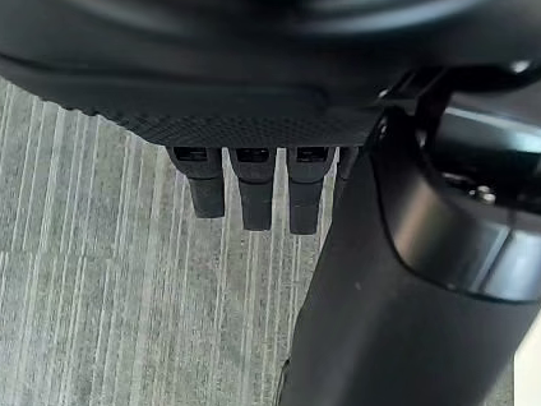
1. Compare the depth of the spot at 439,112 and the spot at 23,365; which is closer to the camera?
the spot at 439,112
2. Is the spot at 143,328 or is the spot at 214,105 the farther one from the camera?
the spot at 143,328
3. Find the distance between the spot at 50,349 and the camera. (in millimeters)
552 mm
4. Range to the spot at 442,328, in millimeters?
61 mm
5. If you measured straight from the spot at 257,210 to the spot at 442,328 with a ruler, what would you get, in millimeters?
131 mm
